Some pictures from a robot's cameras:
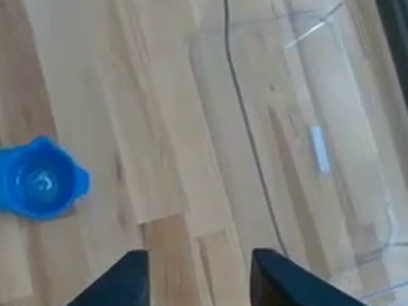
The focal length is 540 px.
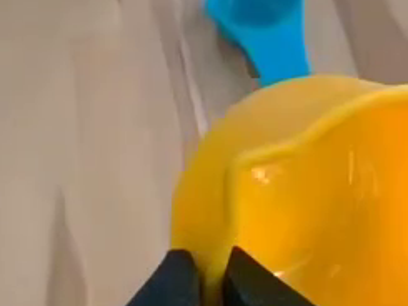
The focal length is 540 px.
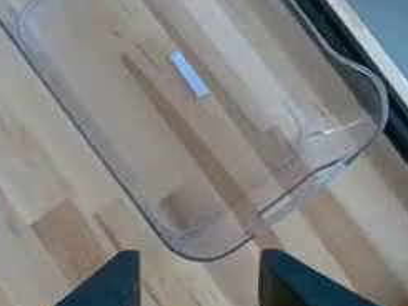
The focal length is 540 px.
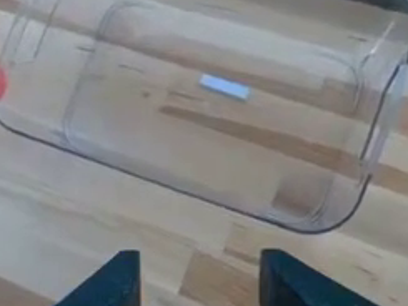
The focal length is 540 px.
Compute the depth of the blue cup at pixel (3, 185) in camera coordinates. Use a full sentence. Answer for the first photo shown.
The z-distance from the camera to the blue cup at pixel (3, 185) is 36.8 centimeters.

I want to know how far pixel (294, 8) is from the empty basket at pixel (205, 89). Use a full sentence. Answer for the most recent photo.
The segment joining pixel (294, 8) and the empty basket at pixel (205, 89) has a length of 9.9 centimeters.

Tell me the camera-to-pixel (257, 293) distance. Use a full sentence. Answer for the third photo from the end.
Pixel (257, 293) is at a depth of 8.3 centimeters.

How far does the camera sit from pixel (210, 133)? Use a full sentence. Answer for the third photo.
The distance from the camera to pixel (210, 133) is 43.8 centimeters.

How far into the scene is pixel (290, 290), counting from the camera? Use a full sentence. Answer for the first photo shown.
The estimated depth of pixel (290, 290) from the camera is 8.5 centimeters.

